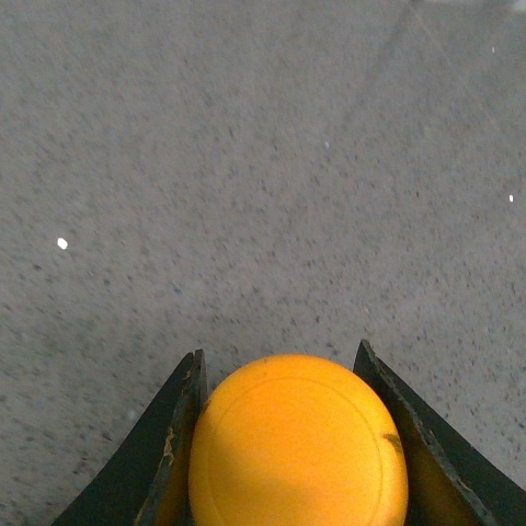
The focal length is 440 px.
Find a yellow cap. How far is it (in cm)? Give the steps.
Location: (297, 444)
Opposite edges: (193, 440), (399, 440)
Span in pixels = 399 - 193 = 206 px
True span ≈ 3.6 cm
Distance = focal length × true span / span in pixels = 440 × 3.6 / 206 = 7.7 cm
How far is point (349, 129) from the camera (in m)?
0.302
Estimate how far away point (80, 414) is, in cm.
16.6
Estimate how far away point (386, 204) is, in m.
0.269
